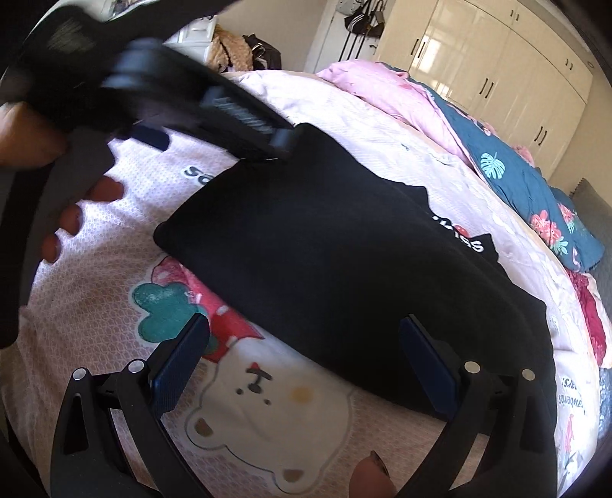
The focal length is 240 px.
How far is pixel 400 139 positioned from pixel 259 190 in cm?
45.2

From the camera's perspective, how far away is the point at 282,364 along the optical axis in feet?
0.38

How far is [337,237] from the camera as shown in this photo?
0.18m

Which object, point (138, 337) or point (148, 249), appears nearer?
point (138, 337)

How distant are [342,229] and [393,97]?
3.239 ft

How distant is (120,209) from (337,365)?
0.619 feet

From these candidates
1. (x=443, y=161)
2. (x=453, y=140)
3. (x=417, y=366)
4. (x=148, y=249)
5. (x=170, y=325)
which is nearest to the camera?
(x=417, y=366)

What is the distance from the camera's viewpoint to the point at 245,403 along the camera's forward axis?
0.09 m

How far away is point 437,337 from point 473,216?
0.32 meters

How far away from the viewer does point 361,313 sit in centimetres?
14.2

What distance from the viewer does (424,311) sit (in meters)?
0.16

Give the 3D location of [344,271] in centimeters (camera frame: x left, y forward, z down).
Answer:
(-2.8, 16.0, 1.3)

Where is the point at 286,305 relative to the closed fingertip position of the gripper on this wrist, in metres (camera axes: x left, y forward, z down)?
(0.011, 0.002, -0.006)

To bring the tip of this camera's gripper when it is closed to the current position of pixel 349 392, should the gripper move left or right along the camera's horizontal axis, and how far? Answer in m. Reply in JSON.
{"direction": "right", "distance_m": 0.024}

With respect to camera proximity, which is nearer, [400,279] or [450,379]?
[450,379]

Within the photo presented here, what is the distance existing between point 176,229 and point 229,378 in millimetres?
91

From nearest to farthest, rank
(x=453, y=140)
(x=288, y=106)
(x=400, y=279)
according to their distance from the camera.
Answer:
(x=400, y=279) → (x=288, y=106) → (x=453, y=140)

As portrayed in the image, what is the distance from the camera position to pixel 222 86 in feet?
0.20

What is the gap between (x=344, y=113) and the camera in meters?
0.45

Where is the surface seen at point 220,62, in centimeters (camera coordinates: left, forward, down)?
(53.7, 106.3, -121.1)

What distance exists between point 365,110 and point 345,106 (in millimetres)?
55

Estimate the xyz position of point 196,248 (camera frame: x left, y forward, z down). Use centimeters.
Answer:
(6.5, 13.1, -0.2)

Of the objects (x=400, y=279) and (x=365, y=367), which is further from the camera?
(x=400, y=279)

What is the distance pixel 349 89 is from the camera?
90.2cm

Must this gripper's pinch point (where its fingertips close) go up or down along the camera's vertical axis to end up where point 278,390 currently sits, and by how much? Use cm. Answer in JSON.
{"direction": "down", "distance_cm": 3.4}

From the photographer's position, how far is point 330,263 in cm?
16.1

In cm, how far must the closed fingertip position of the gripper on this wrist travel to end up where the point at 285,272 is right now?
3.2
